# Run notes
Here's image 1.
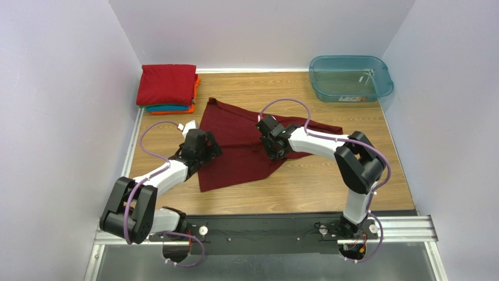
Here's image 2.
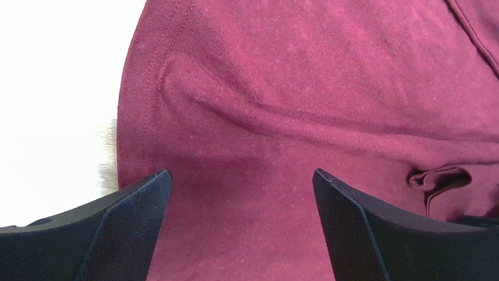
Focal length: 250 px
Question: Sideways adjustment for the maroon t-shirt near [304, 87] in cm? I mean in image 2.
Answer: 4.4 cm to the right

